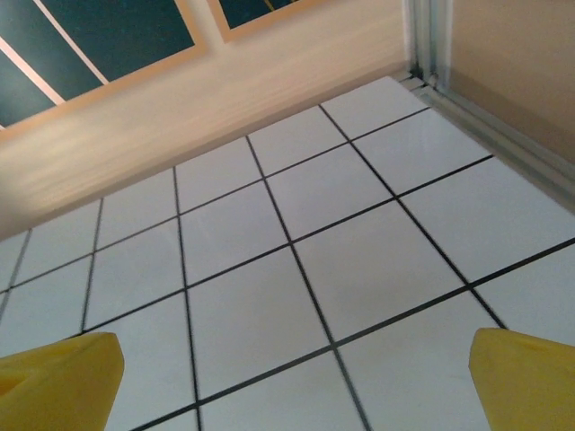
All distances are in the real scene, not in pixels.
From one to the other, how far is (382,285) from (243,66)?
310 millimetres

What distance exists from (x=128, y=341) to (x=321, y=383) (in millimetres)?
164

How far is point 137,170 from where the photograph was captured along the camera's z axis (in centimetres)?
46.4

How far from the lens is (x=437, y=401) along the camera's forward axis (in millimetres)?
199

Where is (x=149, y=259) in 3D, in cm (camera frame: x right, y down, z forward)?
(-13.5, 3.9, 34.8)

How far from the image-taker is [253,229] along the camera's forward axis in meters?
0.33

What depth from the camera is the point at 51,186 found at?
44.6 cm

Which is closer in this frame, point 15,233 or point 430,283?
point 430,283

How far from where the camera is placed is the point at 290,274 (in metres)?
0.29

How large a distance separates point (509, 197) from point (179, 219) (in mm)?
306

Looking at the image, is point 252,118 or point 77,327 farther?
point 252,118

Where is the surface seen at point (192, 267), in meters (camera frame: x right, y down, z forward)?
(-0.086, 0.044, 0.323)

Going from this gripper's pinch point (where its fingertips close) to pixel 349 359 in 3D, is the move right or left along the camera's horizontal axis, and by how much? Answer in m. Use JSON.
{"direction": "right", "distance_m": 0.038}

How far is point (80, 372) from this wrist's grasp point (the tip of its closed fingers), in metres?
0.05

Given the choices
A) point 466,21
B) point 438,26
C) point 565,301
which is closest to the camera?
point 565,301

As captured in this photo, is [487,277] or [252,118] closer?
[487,277]

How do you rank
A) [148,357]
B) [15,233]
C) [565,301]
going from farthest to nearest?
1. [15,233]
2. [148,357]
3. [565,301]

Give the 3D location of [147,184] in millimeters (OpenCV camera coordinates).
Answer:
(-172, -43, 438)

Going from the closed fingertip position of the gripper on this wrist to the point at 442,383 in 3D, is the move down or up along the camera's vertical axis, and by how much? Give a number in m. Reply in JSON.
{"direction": "down", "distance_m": 0.061}

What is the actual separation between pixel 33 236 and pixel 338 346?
406 mm

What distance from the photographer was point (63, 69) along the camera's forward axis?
37.3 centimetres

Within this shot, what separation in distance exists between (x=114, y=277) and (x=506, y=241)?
341mm

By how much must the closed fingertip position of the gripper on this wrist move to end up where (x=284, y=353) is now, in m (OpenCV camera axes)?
(-0.004, 0.058, 0.151)

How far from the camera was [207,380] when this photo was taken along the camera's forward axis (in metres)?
0.25

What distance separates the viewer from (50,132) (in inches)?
16.04

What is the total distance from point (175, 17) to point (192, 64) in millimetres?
50

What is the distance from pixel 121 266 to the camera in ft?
1.16
